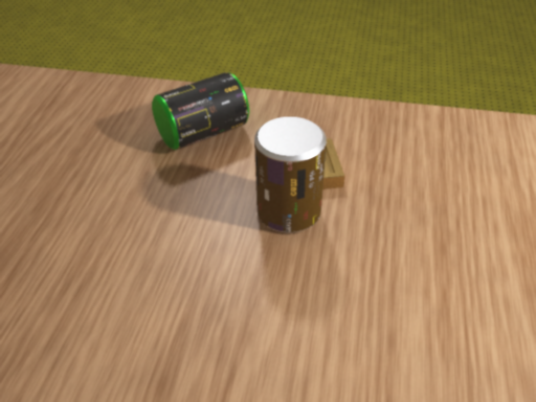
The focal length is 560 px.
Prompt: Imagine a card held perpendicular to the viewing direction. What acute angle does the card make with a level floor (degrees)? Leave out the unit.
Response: 47

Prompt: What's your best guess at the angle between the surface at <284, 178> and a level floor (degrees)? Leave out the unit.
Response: 90

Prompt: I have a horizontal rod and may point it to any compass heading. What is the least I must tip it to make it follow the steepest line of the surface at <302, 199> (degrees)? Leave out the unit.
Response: 90

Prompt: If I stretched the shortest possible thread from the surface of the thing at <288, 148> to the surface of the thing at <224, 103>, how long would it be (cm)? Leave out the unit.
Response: 11.8

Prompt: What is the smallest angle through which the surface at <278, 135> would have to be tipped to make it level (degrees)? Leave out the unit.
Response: 0

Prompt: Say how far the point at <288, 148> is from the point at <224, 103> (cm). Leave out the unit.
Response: 18.7

